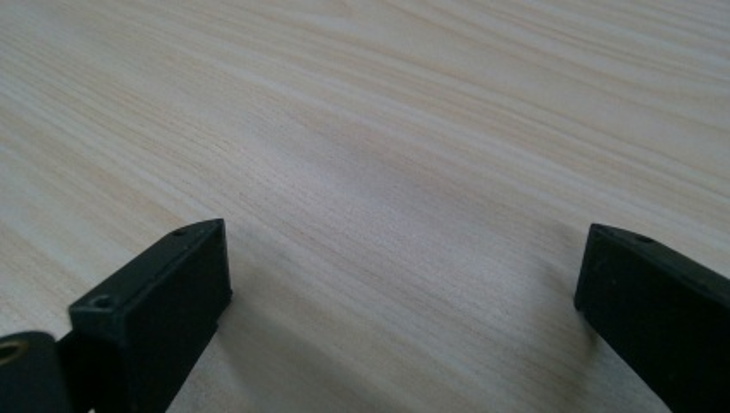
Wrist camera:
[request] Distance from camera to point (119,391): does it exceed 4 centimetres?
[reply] Yes.
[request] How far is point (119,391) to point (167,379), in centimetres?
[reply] I get 1.0 centimetres.
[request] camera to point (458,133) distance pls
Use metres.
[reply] It's about 0.125 metres away.
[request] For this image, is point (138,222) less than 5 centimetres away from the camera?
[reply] No.
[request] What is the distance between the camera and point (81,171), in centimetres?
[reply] Estimated at 11.9 centimetres.
